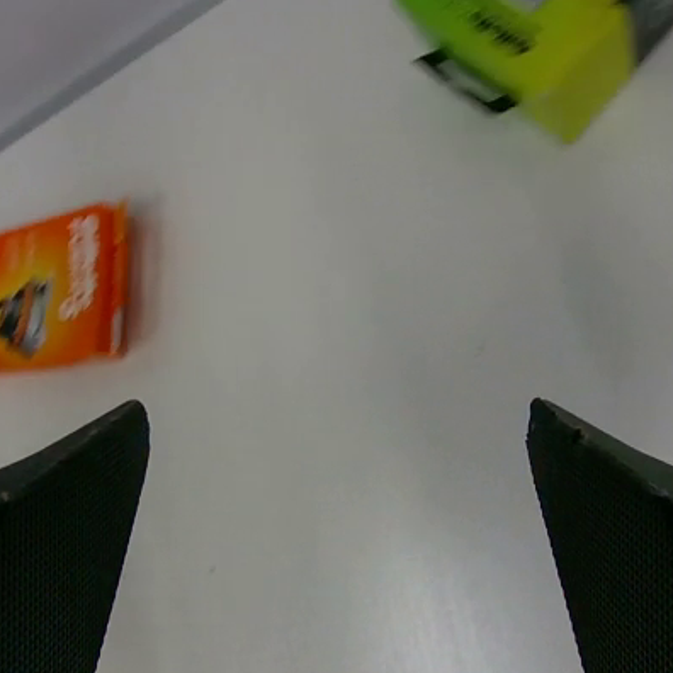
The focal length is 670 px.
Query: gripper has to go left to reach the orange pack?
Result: Yes
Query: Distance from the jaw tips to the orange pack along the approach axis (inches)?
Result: Approximately 8.7 in
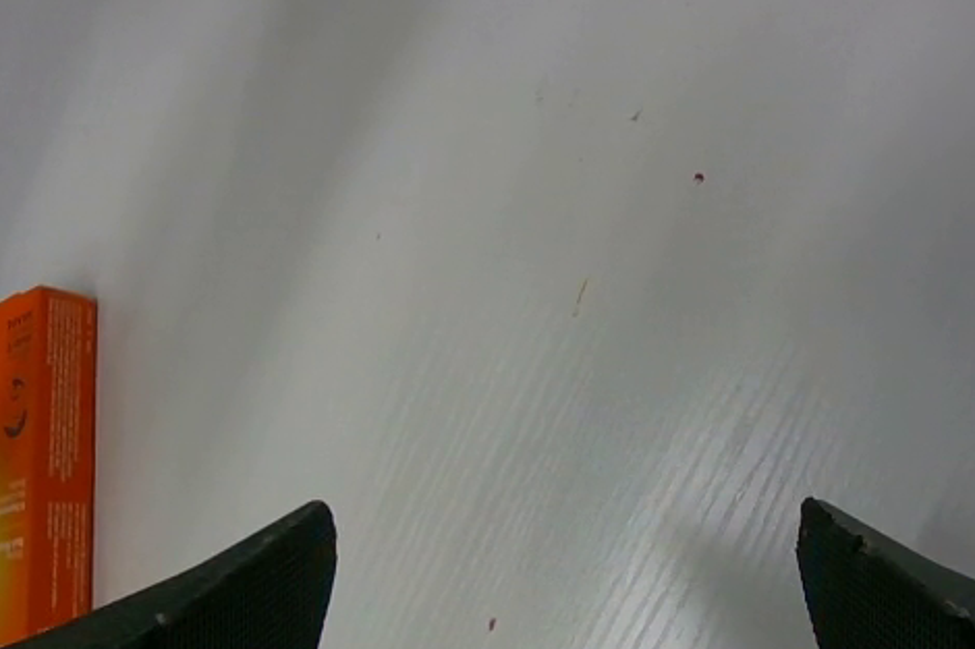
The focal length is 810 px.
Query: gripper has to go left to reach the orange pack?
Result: Yes
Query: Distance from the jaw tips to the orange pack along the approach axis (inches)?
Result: Approximately 5.8 in
